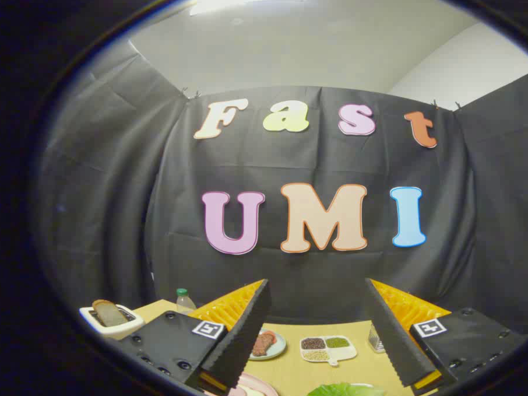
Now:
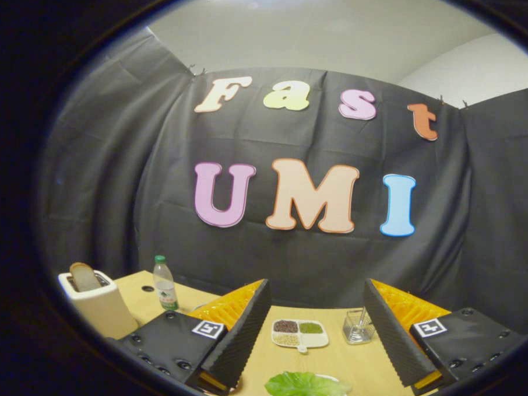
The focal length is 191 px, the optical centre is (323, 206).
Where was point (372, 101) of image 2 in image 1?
[369, 114]
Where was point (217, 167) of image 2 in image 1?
[224, 196]
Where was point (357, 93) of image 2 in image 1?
[354, 108]
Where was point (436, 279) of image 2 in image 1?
[451, 283]
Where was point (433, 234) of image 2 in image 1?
[444, 239]
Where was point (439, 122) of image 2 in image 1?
[436, 128]
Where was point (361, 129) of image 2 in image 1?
[363, 145]
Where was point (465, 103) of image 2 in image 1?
[458, 105]
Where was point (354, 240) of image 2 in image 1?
[368, 255]
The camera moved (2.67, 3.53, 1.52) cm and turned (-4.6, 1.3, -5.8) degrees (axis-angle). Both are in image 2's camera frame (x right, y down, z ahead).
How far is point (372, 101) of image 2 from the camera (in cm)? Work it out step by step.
Same point in image 1: (369, 114)
Lens distortion: too large to triangulate
Depth ≈ 91.6 cm
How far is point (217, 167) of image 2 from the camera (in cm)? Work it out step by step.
Same point in image 1: (224, 196)
Lens distortion: too large to triangulate
Depth ≈ 76.5 cm
